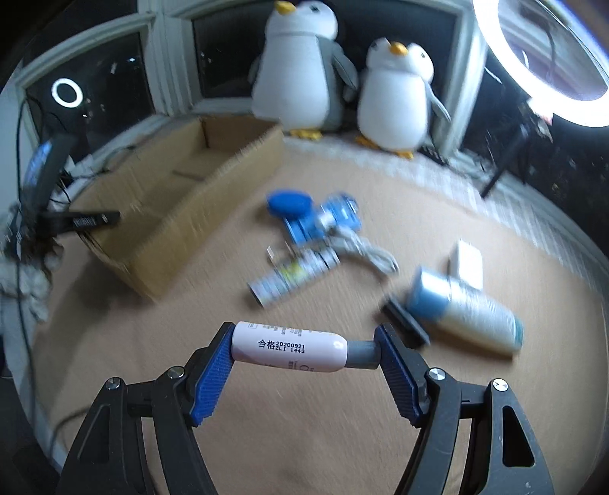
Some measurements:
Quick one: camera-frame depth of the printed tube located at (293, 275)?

approximately 0.197 metres

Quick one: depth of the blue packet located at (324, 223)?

approximately 0.224 metres

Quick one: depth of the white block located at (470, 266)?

approximately 0.190 metres

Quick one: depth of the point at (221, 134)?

approximately 0.315 metres

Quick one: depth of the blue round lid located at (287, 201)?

approximately 0.240 metres

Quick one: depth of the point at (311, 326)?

approximately 0.182 metres

